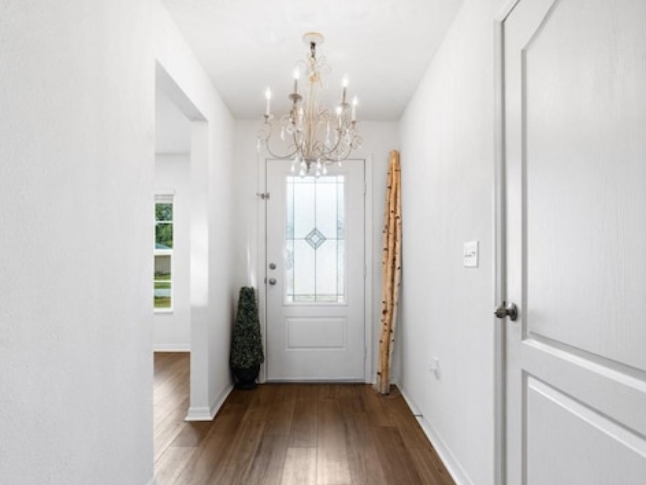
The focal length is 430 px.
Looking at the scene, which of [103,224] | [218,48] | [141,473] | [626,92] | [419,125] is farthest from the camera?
[419,125]

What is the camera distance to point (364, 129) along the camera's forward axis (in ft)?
13.3

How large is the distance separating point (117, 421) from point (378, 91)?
281 cm

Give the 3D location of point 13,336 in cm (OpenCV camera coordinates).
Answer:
(-81, 24, 110)

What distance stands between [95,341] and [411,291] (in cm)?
252

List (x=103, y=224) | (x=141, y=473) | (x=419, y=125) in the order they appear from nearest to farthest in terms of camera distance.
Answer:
(x=103, y=224), (x=141, y=473), (x=419, y=125)

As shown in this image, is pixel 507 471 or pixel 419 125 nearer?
pixel 507 471

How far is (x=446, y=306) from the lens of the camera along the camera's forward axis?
96.3 inches

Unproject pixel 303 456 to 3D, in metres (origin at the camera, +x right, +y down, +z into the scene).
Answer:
(-0.11, 1.23, 2.41)

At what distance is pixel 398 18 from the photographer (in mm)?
2368

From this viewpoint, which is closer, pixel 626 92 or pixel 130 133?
pixel 626 92

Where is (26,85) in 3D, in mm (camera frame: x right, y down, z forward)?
(-798, -420, 1167)

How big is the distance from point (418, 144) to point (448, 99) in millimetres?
787

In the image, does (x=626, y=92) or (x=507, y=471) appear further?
(x=507, y=471)

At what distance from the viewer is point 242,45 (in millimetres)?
2654

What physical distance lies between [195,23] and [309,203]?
194 centimetres

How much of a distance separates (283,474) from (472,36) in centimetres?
237

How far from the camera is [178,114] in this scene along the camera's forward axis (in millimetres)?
4048

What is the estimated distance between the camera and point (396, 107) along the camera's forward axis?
12.2 ft

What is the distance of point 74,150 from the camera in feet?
4.59

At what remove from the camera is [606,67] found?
3.61 ft

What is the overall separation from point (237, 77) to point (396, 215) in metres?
1.73

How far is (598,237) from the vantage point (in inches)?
44.4
